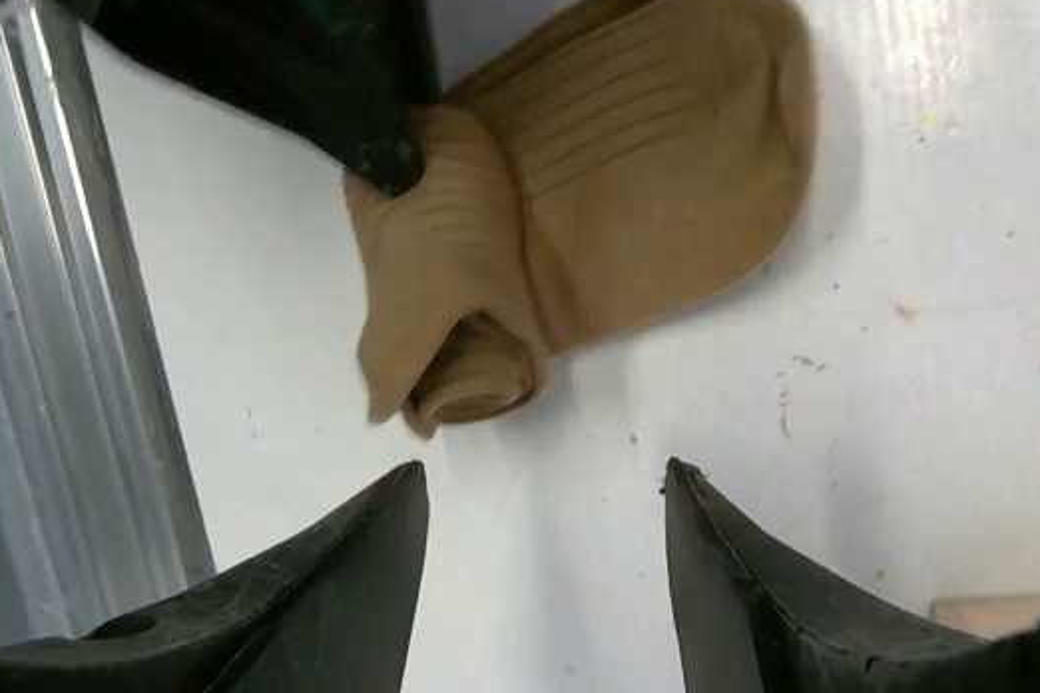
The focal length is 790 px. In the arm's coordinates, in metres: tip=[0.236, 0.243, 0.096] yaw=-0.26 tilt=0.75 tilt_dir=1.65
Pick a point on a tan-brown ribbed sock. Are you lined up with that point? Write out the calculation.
Tan-brown ribbed sock: at (618, 172)
Going straight down, the gripper lands at: (643, 400)
Error right in the picture ~ -0.005 m
Error up in the picture ~ 0.064 m
Picture right, in the arm's axes = (cos(yaw), sin(yaw)) = (cos(-0.26), sin(-0.26)) = (0.966, -0.257)
Picture up, in the arm's axes = (-sin(yaw), cos(yaw)) = (0.257, 0.966)
Move = error right * picture right + error up * picture up = -0.005 * (0.966, -0.257) + 0.064 * (0.257, 0.966) = (0.012, 0.063) m
New position = tip + move = (0.236, 0.243) + (0.012, 0.063) = (0.248, 0.306) m
Length of the move = sqrt(0.012**2 + 0.063**2) = 0.064 m
Lined up (within 0.02 m)? 0.064 >= 0.02, so no
